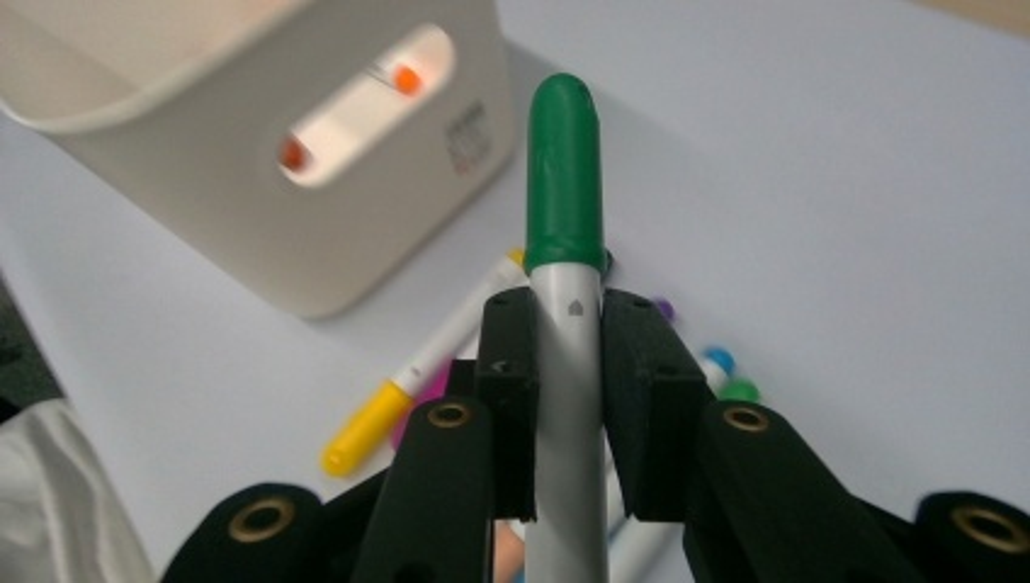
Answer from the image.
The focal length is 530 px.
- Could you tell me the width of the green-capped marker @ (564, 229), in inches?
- roughly 0.7 in
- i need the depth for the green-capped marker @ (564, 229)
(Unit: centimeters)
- roughly 10.8 cm
